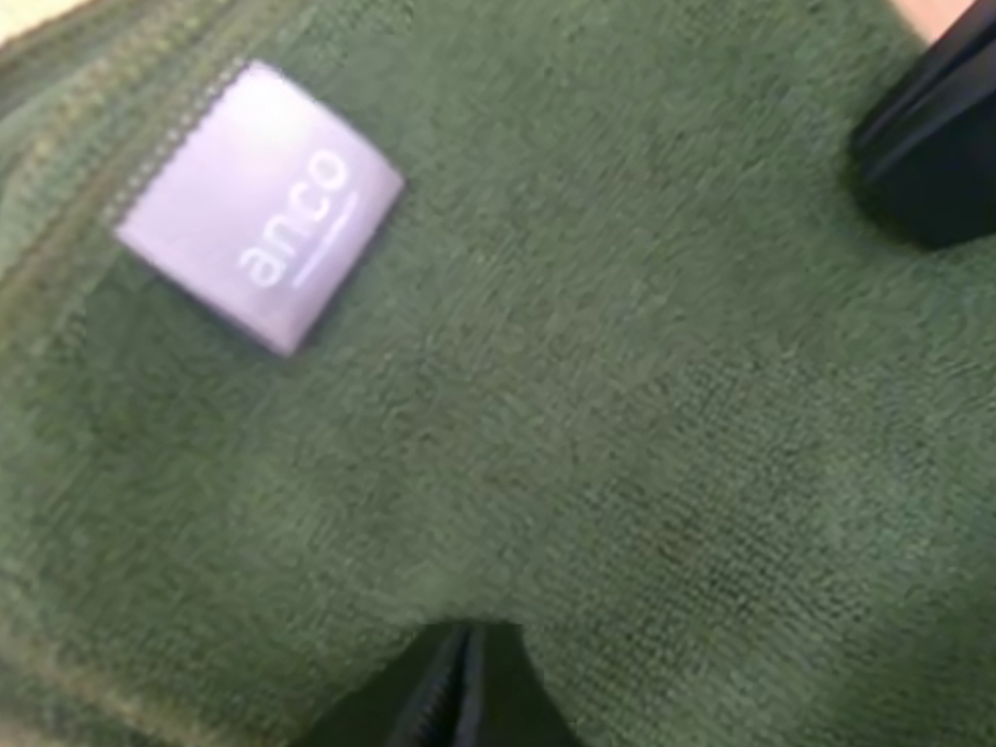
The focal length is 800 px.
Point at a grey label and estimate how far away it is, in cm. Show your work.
Position in the image: (260, 203)
Opposite edges: (197, 300), (335, 114)
Size in the image = √((335 - 197)² + (300 - 114)²) = 232 px
Real size ≈ 3.1 cm
Distance = focal length × real size / size in the image = 800 × 3.1 / 232 = 10.7 cm
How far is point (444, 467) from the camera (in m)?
0.117
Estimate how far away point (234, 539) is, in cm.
10.8
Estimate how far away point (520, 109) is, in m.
0.124
